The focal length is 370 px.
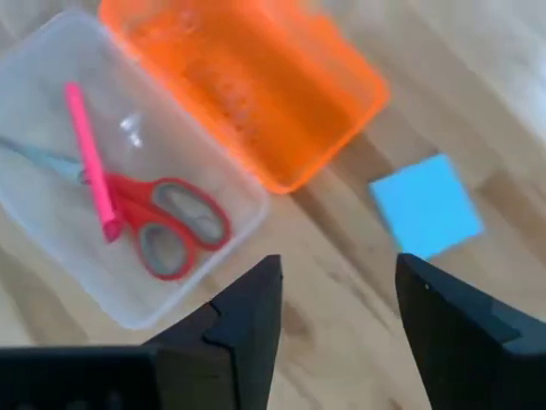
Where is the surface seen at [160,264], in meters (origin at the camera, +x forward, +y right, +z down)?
(0.290, -0.084, 0.045)

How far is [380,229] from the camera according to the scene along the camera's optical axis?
0.30m

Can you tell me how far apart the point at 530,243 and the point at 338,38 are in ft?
0.83

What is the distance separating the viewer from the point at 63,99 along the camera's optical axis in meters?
0.32

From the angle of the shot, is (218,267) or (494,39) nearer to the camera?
(218,267)

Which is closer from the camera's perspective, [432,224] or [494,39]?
[432,224]

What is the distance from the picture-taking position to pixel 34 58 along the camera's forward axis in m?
0.33

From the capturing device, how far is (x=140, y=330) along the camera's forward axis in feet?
0.93

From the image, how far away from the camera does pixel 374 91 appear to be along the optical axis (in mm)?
328

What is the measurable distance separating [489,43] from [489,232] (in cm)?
19.1

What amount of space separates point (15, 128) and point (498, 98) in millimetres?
420

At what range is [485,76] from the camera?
0.34 metres

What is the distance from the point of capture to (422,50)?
0.34 m

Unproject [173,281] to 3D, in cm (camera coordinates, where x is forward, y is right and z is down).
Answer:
(28.9, -7.4, 5.8)

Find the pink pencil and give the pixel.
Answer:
(89,160)

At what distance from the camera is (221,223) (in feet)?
0.98

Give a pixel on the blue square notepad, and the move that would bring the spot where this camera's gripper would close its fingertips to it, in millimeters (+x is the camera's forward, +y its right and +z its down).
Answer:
(428,205), offset (199, 112, -19)

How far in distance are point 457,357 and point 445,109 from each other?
0.31 m

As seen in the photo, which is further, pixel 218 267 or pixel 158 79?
pixel 158 79
